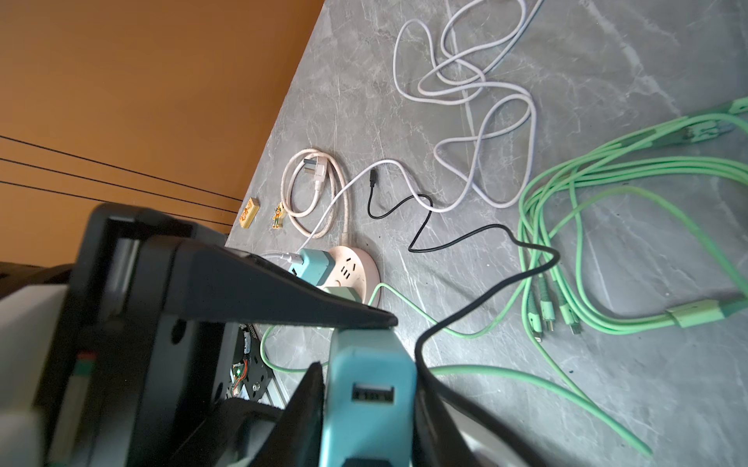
**Output the position of the teal block-shaped plug adapter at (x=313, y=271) relative to the camera: x, y, z in centimetres, axes x right, y down, z forward.**
(-6.4, 5.3, 32.4)

**Locate the white power strip in 3D relative to the camera. Output x, y, z in centimetres, where the axes are x right, y down, z forward.**
(-1.3, 5.5, 32.2)

